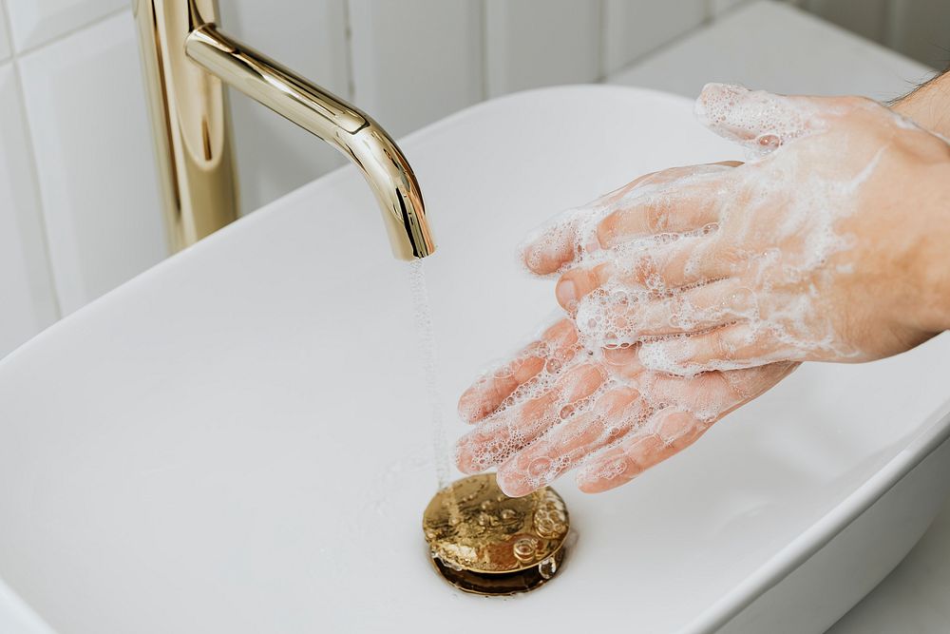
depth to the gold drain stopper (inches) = 35
